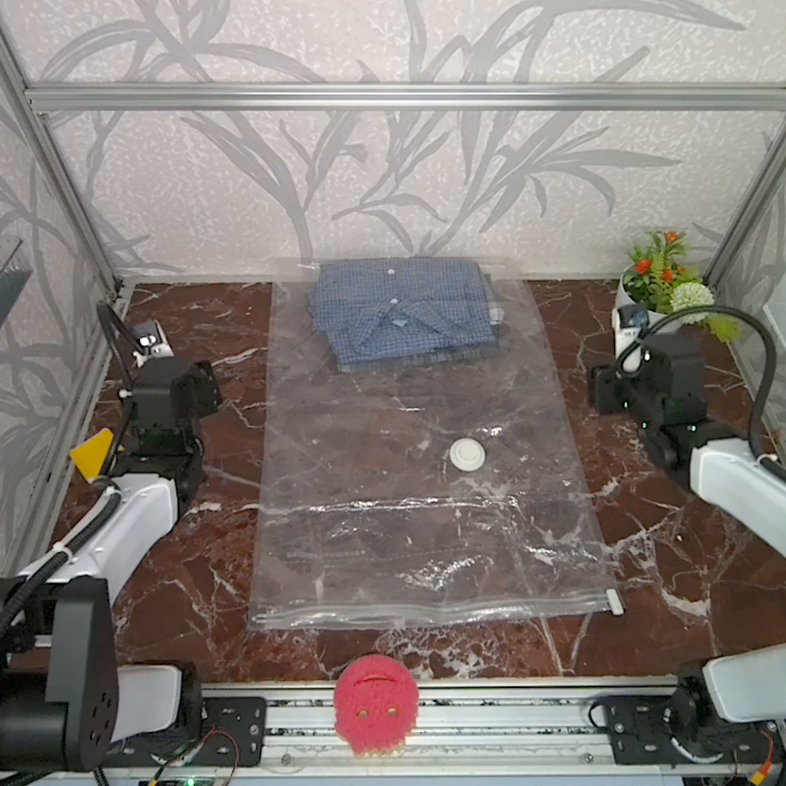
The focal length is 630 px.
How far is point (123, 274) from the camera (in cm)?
125.6
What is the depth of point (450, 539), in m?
0.902
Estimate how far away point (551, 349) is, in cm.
109.4
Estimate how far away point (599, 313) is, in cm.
118.2
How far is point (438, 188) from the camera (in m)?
1.120
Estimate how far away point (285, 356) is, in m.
1.100
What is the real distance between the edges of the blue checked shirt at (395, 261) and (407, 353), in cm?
19.9
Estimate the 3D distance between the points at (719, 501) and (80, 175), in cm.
105.6
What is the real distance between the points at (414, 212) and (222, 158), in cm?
34.8
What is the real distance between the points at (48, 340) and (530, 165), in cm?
87.0
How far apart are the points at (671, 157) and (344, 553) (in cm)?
83.4
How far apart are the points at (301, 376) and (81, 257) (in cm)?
47.7
